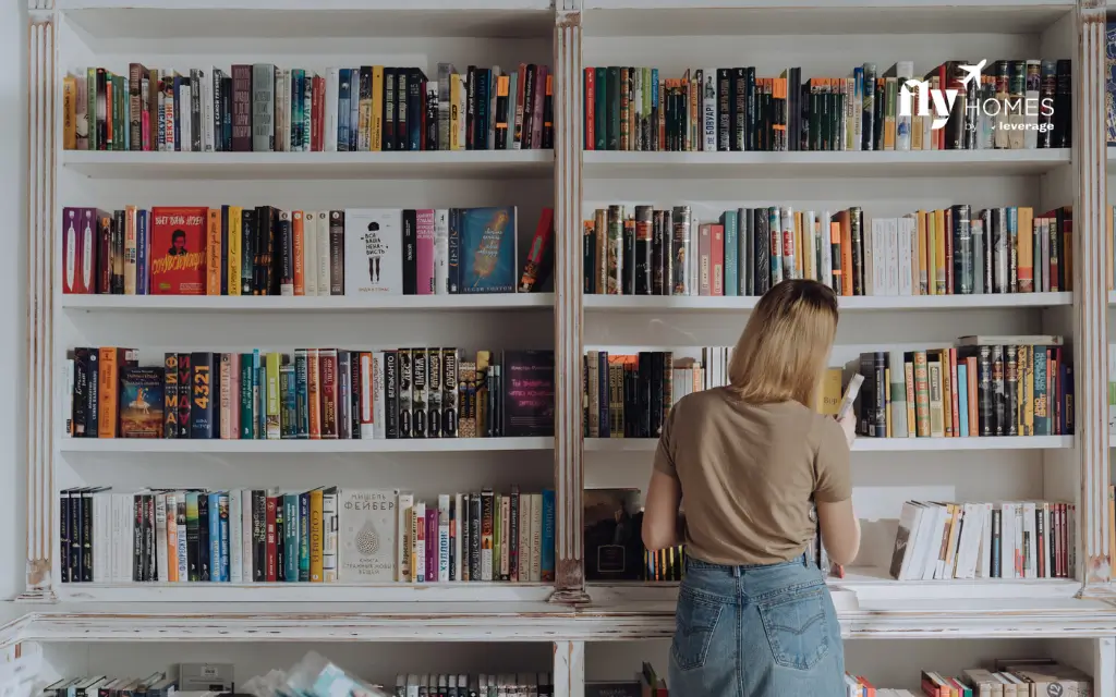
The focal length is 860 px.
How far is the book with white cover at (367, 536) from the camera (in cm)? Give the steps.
Endpoints: (367, 489), (367, 583)
True size ≈ 25.7 cm
Size in pixels = 583 - 489 = 94 px
Distance = focal length * true size / size in pixels = 860 * 25.7 / 94 = 235.1 cm
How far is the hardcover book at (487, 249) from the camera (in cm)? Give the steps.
Endpoints: (487, 207), (487, 293)
True size ≈ 23.8 cm
Size in pixels = 293 - 207 = 86 px
Distance = focal length * true size / size in pixels = 860 * 23.8 / 86 = 238.0 cm
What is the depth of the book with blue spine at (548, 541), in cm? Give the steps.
Endpoints: (547, 489), (547, 581)
True size ≈ 25.1 cm
Size in pixels = 581 - 489 = 92 px
Distance = focal length * true size / size in pixels = 860 * 25.1 / 92 = 234.6 cm
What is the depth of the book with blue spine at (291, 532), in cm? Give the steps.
Endpoints: (291, 493), (292, 581)
True size ≈ 23.9 cm
Size in pixels = sqrt((292 - 291)^2 + (581 - 493)^2) = 88 px
Distance = focal length * true size / size in pixels = 860 * 23.9 / 88 = 233.6 cm
